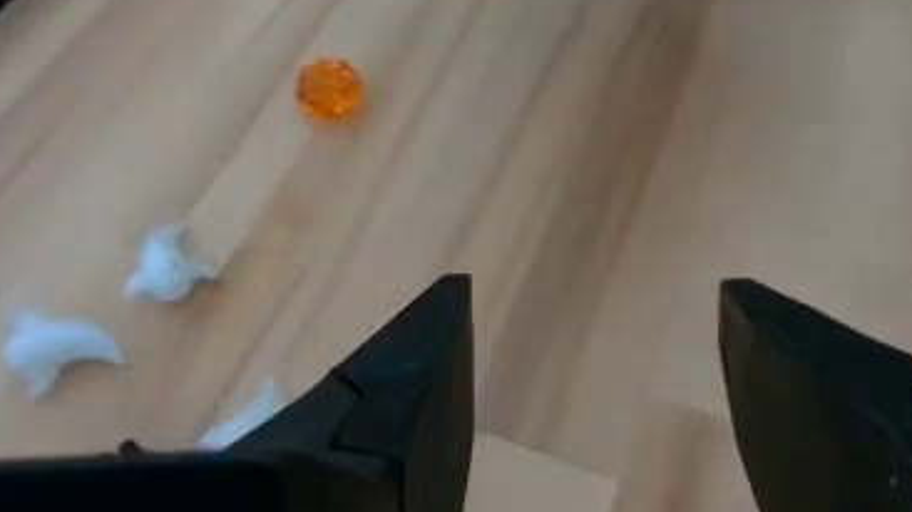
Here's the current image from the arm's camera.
To set a block down between the white ghost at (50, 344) and the orange ball in the image, which side of the orange ball should it go on, left or right? left
If you push the white ghost sideways from its right side, as seen from the camera, does it move away from the gripper or toward the gripper? away from the gripper
If a tag for the gripper must sit beside it facing away from the orange ball, should it go on the gripper's left or right side? right
